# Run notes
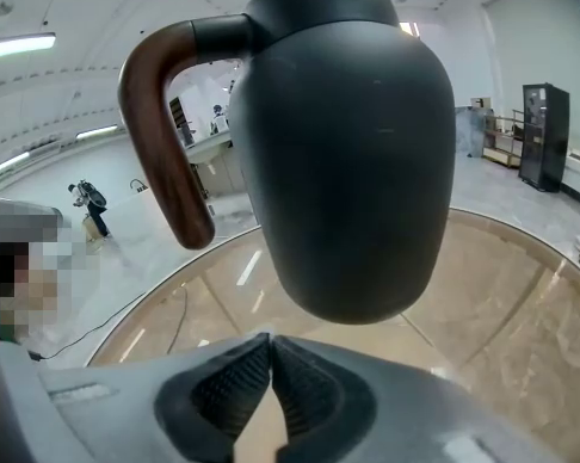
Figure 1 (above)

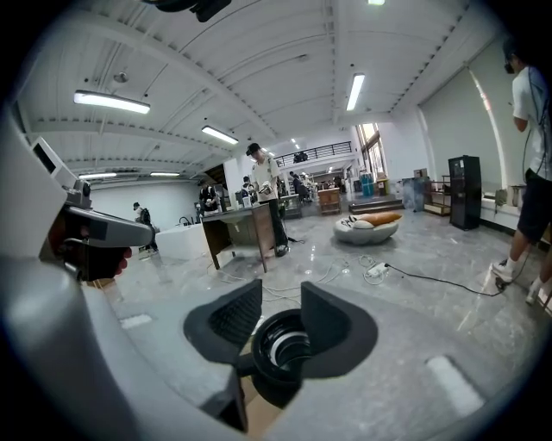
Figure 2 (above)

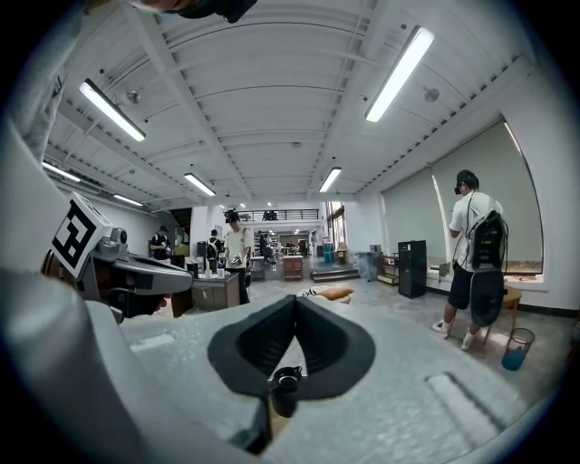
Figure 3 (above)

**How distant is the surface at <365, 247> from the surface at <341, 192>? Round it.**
7 feet

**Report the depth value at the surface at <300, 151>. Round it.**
8 feet

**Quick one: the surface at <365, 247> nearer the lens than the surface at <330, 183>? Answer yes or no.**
no

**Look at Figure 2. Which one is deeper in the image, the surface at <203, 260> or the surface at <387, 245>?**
the surface at <203, 260>

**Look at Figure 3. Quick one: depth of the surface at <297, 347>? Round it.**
4 feet

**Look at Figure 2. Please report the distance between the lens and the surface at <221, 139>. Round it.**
11 feet

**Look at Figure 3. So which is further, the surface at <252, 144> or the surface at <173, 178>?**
the surface at <173, 178>

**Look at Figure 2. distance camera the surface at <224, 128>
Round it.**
9 feet

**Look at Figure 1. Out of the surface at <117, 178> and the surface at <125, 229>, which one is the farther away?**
the surface at <117, 178>

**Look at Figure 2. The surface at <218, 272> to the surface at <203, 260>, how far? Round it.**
2 feet

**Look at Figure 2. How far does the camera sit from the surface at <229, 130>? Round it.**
10 feet

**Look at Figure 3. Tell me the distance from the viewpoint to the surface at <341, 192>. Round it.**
15 feet

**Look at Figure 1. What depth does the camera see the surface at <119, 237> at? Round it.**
8 feet

